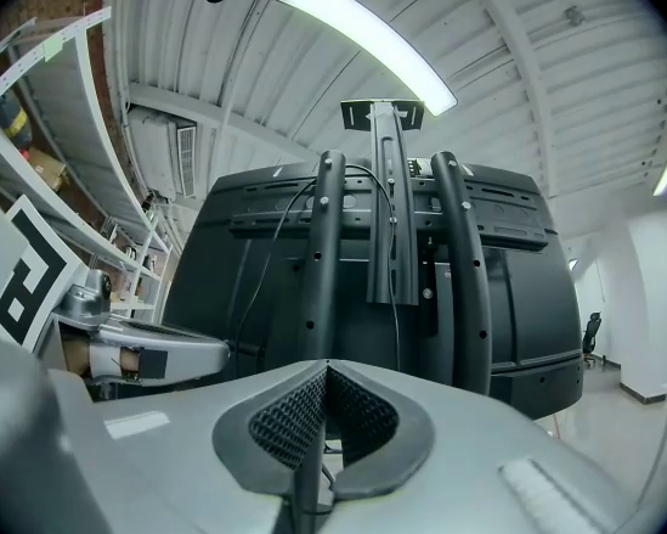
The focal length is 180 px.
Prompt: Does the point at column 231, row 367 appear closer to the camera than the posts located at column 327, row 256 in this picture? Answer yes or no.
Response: No.

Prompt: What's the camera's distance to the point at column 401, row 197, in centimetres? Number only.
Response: 30.6

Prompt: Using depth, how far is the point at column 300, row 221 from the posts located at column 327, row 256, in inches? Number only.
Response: 4.7

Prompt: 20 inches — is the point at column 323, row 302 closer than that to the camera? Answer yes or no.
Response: Yes.

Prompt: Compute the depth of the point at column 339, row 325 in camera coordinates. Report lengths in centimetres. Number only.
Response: 29.7

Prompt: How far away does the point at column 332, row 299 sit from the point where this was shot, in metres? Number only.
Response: 0.233

